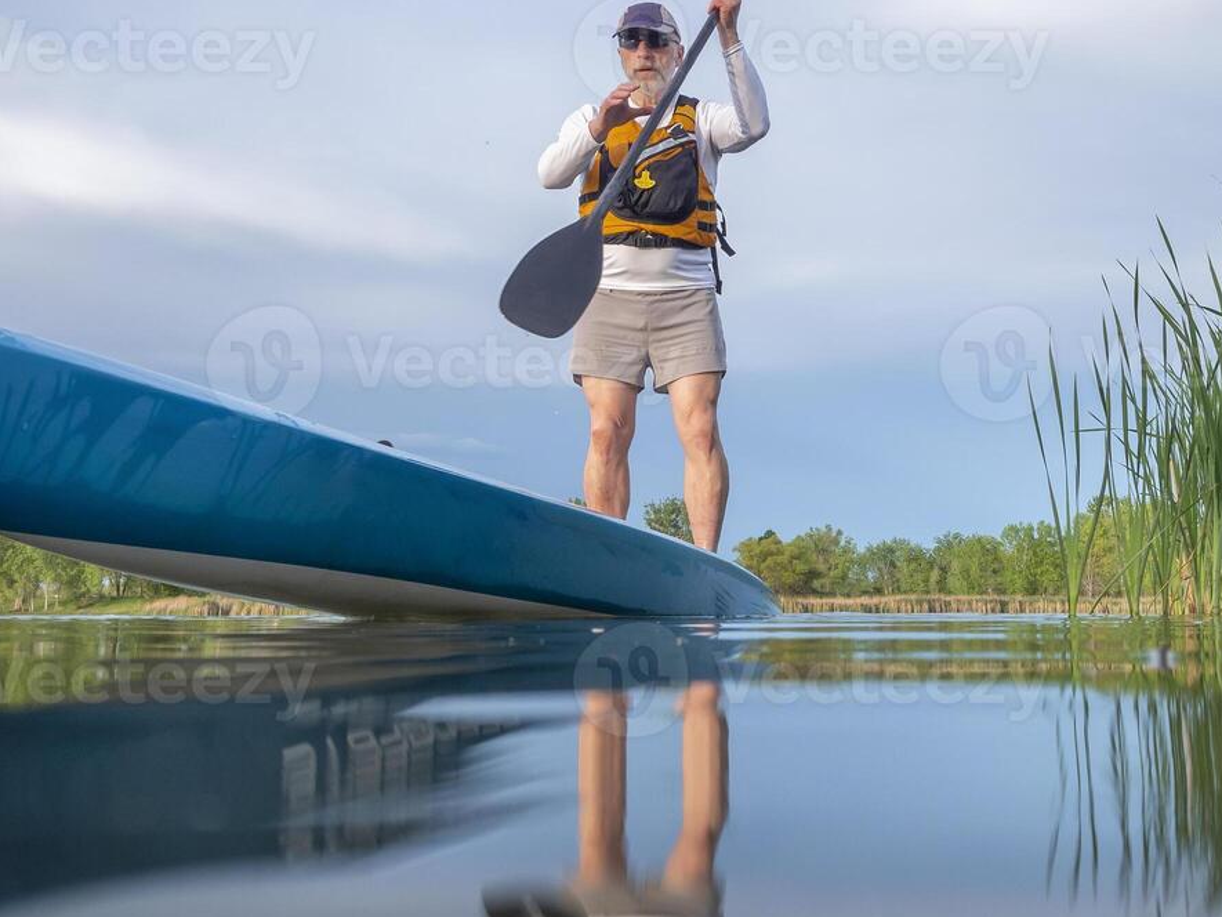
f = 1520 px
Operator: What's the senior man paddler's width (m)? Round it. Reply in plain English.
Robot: That'd be about 0.4 m.
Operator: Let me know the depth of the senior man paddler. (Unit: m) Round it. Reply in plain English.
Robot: 4.9 m or so.
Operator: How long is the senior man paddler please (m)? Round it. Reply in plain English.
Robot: 1.7 m, roughly.
